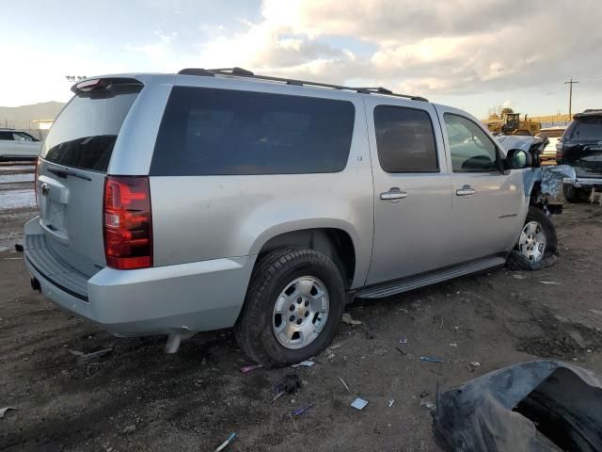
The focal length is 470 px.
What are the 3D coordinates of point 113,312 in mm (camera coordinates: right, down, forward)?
(-1046, 480, 2619)

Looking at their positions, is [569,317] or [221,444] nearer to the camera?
[221,444]

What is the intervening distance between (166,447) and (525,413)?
1.83 m

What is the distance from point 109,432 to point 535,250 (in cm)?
518

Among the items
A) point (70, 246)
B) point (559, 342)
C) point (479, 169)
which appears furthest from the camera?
point (479, 169)

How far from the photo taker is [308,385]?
3.19 m

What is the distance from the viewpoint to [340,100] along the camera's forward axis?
365 centimetres

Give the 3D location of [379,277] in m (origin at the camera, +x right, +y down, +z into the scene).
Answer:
(0.67, 0.44, 3.99)

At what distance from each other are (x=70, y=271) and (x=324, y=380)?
6.07 ft

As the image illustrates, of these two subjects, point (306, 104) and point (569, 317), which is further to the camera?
point (569, 317)

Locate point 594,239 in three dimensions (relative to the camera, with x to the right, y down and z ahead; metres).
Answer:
(4.66, 0.22, 7.47)

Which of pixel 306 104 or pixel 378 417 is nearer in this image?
pixel 378 417

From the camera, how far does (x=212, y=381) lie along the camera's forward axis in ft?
10.6

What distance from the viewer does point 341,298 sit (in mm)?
3574

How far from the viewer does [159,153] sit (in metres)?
2.69

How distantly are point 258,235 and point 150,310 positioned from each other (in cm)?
79

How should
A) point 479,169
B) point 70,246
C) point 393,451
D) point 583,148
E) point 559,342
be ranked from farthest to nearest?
point 583,148 → point 479,169 → point 559,342 → point 70,246 → point 393,451

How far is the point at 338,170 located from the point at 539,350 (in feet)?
7.04

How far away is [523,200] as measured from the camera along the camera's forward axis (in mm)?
5215

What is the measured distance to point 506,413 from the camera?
1.76 meters

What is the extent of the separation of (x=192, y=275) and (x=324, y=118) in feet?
5.14

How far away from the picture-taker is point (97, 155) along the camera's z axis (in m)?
2.86

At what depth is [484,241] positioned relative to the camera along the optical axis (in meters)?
4.82
